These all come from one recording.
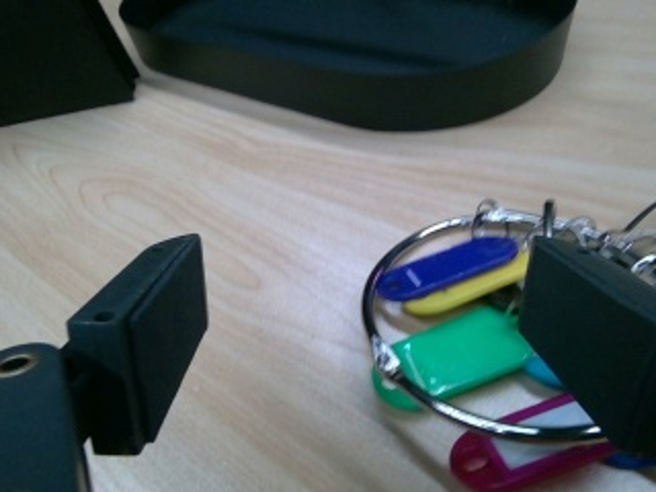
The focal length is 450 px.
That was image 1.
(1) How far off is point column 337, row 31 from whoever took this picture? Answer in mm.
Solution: 285
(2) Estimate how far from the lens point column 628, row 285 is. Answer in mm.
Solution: 74
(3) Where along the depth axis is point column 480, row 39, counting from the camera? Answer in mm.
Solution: 251
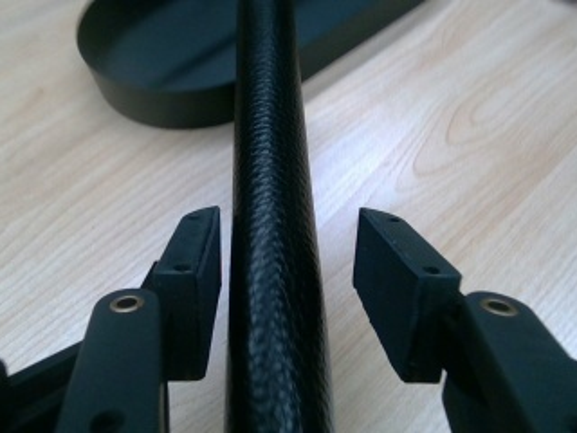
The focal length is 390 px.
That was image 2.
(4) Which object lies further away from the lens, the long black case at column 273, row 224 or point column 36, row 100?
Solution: point column 36, row 100
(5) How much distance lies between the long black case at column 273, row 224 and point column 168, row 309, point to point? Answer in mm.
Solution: 35
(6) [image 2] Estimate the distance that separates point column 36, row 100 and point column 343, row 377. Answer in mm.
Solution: 257
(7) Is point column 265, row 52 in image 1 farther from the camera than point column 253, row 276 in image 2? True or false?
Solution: true
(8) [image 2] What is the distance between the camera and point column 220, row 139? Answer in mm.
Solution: 230
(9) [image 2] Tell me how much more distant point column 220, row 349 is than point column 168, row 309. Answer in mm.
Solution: 93
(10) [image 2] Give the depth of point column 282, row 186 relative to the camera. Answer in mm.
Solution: 111
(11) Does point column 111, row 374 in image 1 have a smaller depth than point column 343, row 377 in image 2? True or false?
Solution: true
